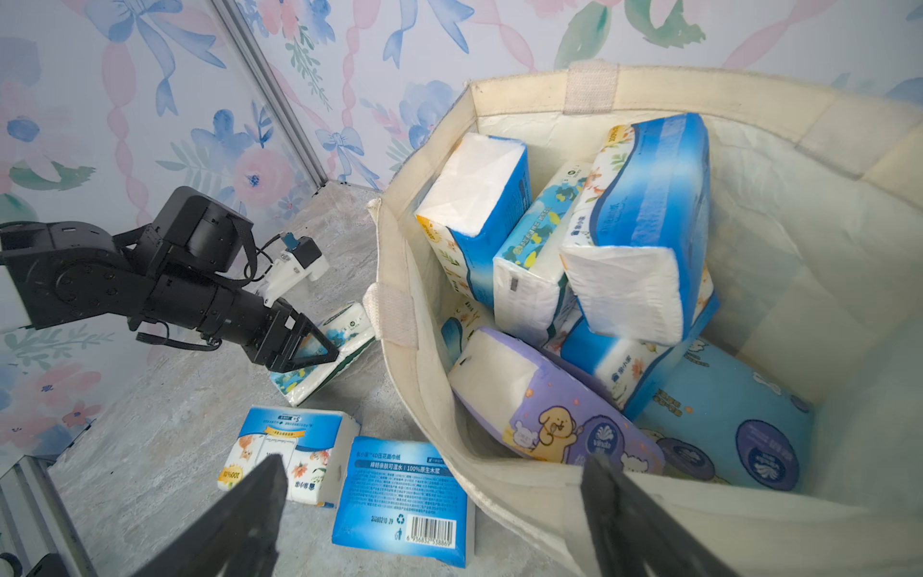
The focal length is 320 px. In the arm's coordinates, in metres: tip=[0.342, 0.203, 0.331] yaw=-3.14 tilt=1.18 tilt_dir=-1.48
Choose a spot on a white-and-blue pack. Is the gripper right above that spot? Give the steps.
White-and-blue pack: at (405, 511)
Going straight down, the gripper lands at: (472, 510)
Error right in the picture ≈ -0.090 m
Error up in the picture ≈ 0.026 m
Picture right, in the arm's axes = (cos(yaw), sin(yaw)) = (cos(-3.14), sin(-3.14)) = (-1.000, -0.002)
Picture up, in the arm's axes = (-sin(yaw), cos(yaw)) = (0.002, -1.000)
Move = error right * picture right + error up * picture up = -0.090 * (-1.000, -0.002) + 0.026 * (0.002, -1.000) = (0.090, -0.026) m
Goal = tip + move = (0.342, 0.203) + (0.090, -0.026) = (0.432, 0.177) m
Distance to move = sqrt(0.090^2 + (-0.026)^2) = 0.094 m
Lined up (within 0.02 m)? 0.094 >= 0.02, so no
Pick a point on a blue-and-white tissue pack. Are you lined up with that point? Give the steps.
Blue-and-white tissue pack: at (632, 249)
Going straight down, the gripper lands at: (472, 510)
Error right in the picture ≈ 0.102 m
Error up in the picture ≈ 0.116 m
Picture right, in the arm's axes = (cos(yaw), sin(yaw)) = (cos(-3.14), sin(-3.14)) = (-1.000, -0.002)
Picture up, in the arm's axes = (-sin(yaw), cos(yaw)) = (0.002, -1.000)
Move = error right * picture right + error up * picture up = 0.102 * (-1.000, -0.002) + 0.116 * (0.002, -1.000) = (-0.102, -0.116) m
Goal = tip + move = (0.342, 0.203) + (-0.102, -0.116) = (0.240, 0.087) m
Distance to move = sqrt((-0.102)^2 + (-0.116)^2) = 0.154 m
Lined up (within 0.02 m)? 0.154 >= 0.02, so no
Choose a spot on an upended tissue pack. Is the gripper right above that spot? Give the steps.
Upended tissue pack: at (729, 425)
Going straight down, the gripper lands at: (472, 510)
Error right in the picture ≈ 0.192 m
Error up in the picture ≈ 0.068 m
Picture right, in the arm's axes = (cos(yaw), sin(yaw)) = (cos(-3.14), sin(-3.14)) = (-1.000, -0.002)
Picture up, in the arm's axes = (-sin(yaw), cos(yaw)) = (0.002, -1.000)
Move = error right * picture right + error up * picture up = 0.192 * (-1.000, -0.002) + 0.068 * (0.002, -1.000) = (-0.192, -0.068) m
Goal = tip + move = (0.342, 0.203) + (-0.192, -0.068) = (0.150, 0.135) m
Distance to move = sqrt((-0.192)^2 + (-0.068)^2) = 0.204 m
Lined up (within 0.02 m)? 0.204 >= 0.02, so no
